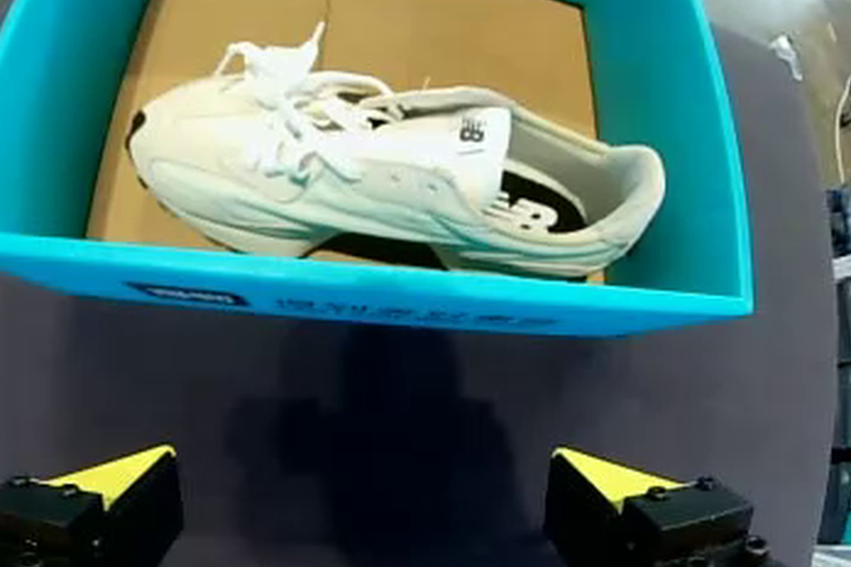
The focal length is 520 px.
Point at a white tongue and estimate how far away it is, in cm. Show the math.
Pixel: (460, 145)
Opposite edges: (372, 134), (504, 159)
Span in the image = sqrt((504 - 372)^2 + (159 - 134)^2) = 134 px
Actual span ≈ 5.9 cm
Depth = focal length * actual span / span in the image = 520 * 5.9 / 134 = 22.9 cm
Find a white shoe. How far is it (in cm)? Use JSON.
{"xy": [275, 157], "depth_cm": 23.5}
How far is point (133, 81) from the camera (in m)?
0.32
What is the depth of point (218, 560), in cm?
28.0
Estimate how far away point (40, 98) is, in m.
0.22
